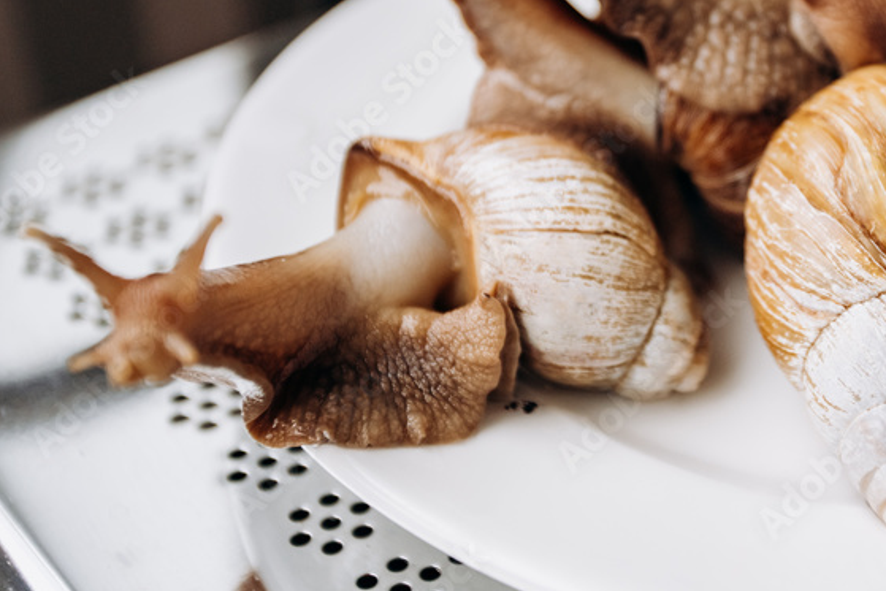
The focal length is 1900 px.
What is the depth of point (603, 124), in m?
0.370
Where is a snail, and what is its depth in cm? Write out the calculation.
Pixel: (420, 297)
Edges: (73, 358), (672, 263)
Size in pixels = √((672 - 73)² + (358 - 263)²) = 606 px
True size ≈ 10.6 cm
Distance from the camera = focal length × true size / size in pixels = 1900 × 10.6 / 606 = 33.2 cm
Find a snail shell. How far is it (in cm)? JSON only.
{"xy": [878, 274], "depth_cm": 32.0}
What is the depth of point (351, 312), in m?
0.331
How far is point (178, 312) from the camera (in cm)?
30.5
